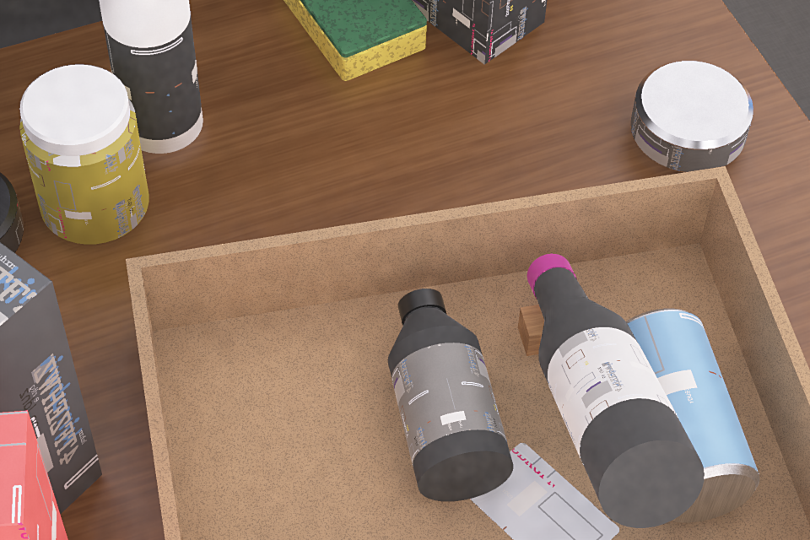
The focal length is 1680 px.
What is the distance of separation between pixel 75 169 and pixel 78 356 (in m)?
0.124

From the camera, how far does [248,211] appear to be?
3.895 ft

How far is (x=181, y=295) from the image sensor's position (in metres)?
1.097

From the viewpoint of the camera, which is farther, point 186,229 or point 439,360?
point 186,229

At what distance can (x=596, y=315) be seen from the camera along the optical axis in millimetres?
1014

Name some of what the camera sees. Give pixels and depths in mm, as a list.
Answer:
- jar [83, 153]: 1088 mm
- can [691, 116]: 1201 mm

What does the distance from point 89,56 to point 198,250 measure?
270mm

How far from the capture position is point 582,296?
106.0cm

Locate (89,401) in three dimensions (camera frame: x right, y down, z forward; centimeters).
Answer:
(-20.5, 8.5, 109.3)

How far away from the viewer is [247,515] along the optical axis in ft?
3.422

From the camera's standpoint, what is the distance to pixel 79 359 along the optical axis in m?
1.112

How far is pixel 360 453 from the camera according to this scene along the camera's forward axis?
3.512ft

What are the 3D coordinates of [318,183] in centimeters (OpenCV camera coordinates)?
(-6.2, -6.2, 120.3)

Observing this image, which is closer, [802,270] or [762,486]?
[762,486]

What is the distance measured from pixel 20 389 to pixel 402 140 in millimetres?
402

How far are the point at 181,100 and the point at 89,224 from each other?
113mm

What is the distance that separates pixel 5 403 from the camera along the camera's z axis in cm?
92.0
